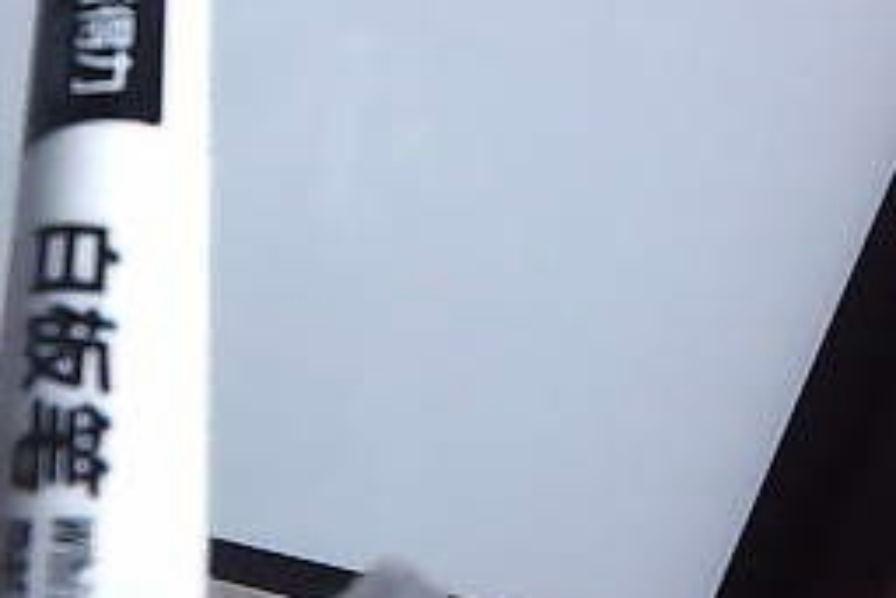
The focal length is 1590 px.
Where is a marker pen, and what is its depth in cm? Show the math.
Location: (96, 498)
Opposite edges: (6, 311), (207, 334)
Apparent size = sqrt((207 - 6)^2 + (334 - 311)^2) = 202 px
True size: about 1.3 cm
Depth = focal length * true size / apparent size = 1590 * 1.3 / 202 = 10.2 cm
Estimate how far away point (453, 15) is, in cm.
38.4
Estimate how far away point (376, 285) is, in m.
0.427
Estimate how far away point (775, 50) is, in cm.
37.3
